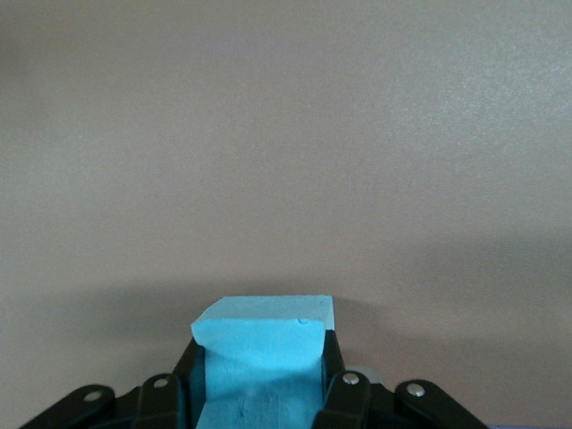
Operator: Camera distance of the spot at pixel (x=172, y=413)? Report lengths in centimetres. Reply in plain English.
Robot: Seen from the camera, the spot at pixel (x=172, y=413) lies at a depth of 9.3 centimetres.
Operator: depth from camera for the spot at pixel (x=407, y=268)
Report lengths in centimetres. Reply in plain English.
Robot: Seen from the camera, the spot at pixel (x=407, y=268) lies at a depth of 18.2 centimetres.
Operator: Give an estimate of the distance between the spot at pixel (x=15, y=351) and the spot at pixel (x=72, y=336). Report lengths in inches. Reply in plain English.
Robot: The real-world distance between the spot at pixel (x=15, y=351) and the spot at pixel (x=72, y=336) is approximately 1.7 inches.
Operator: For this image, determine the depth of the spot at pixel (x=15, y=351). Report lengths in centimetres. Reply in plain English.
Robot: The estimated depth of the spot at pixel (x=15, y=351) from the camera is 22.4 centimetres.
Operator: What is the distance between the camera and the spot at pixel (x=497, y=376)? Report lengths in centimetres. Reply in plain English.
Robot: The camera is separated from the spot at pixel (x=497, y=376) by 17.6 centimetres.
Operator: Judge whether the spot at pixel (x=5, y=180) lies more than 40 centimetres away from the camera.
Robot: no
